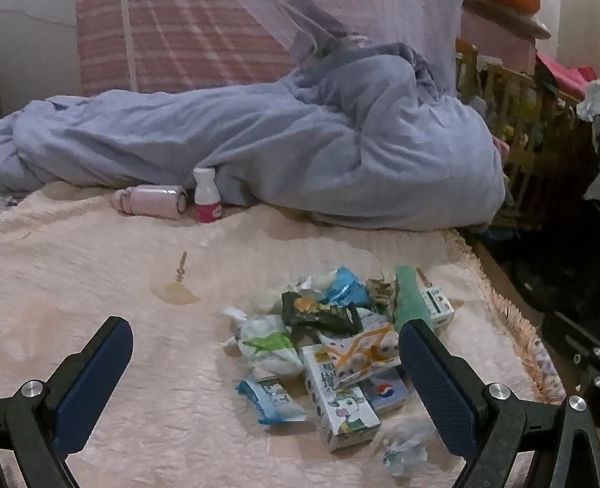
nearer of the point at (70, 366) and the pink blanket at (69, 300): The point at (70, 366)
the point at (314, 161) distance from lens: 52.7 cm
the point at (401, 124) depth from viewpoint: 49.8 cm
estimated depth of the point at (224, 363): 35.9 cm
